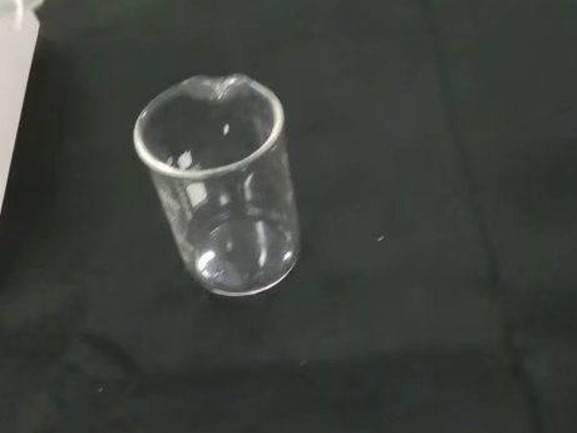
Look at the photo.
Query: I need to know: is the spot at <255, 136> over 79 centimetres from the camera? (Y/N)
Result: N.
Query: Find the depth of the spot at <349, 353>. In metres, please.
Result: Approximately 0.384 metres.
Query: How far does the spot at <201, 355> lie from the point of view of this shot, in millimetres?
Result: Approximately 392 millimetres.
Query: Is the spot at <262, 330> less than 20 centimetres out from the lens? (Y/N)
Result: N.
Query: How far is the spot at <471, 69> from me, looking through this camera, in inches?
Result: Approximately 19.5 inches.
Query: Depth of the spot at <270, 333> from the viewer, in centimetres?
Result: Approximately 39.6 centimetres.
